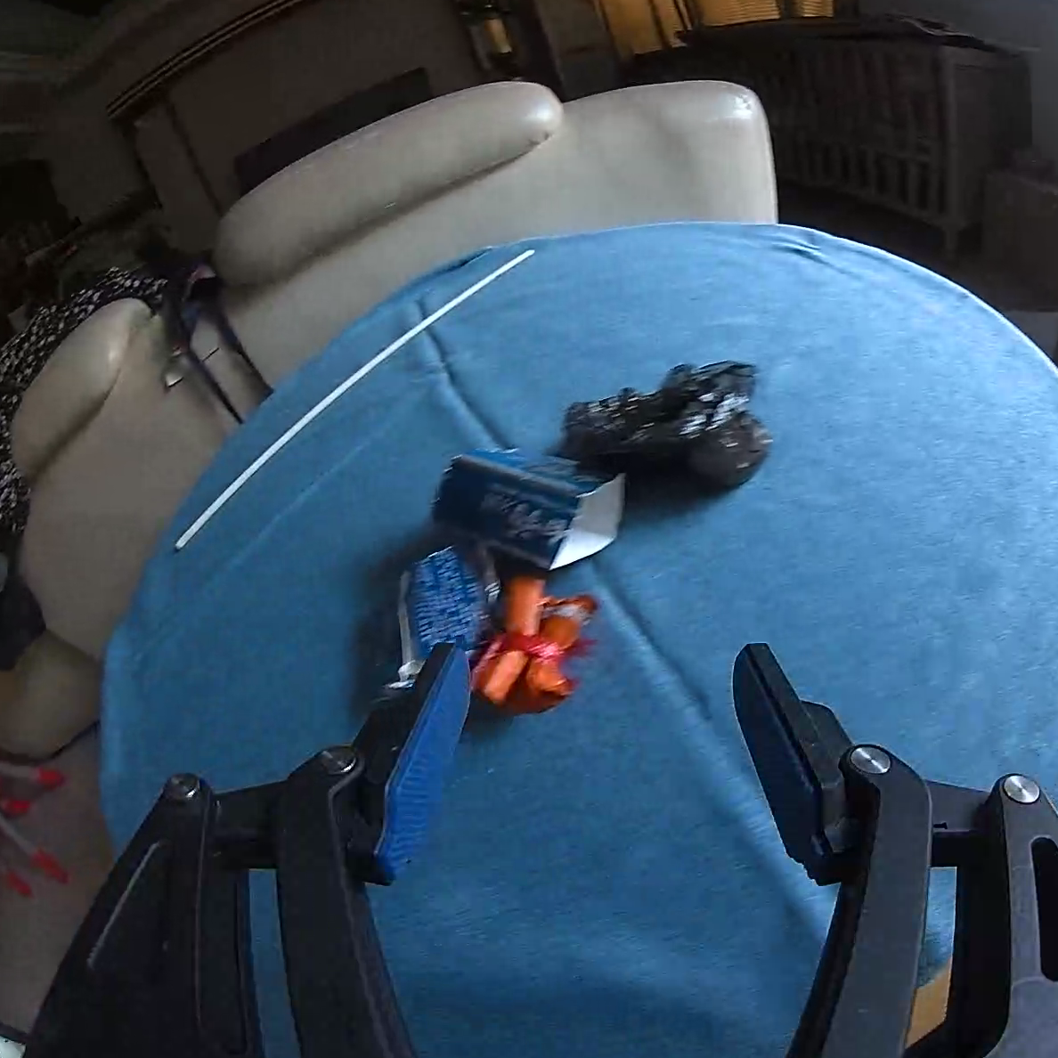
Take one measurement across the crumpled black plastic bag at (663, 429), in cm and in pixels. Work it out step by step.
True span ~ 11.2 cm
Edges: (560, 438), (761, 422)
Span in the image = sqrt((761 - 560)**2 + (438 - 422)**2) = 202 px
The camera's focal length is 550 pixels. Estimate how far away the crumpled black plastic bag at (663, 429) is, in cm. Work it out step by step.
Depth = focal length * true span / span in the image = 550 * 11.2 / 202 = 30.5 cm
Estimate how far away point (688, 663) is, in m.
0.250
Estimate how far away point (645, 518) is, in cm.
31.7
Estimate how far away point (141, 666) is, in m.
0.340
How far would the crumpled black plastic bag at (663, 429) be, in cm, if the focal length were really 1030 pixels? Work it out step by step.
Depth = focal length * true span / span in the image = 1030 * 11.2 / 202 = 57.1 cm
